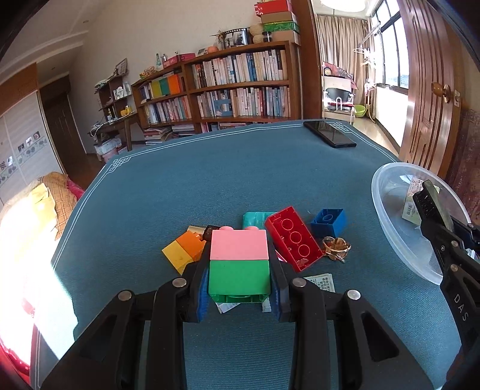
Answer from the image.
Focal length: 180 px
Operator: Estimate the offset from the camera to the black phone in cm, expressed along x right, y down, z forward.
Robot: 23.5, -15.9, 39.1
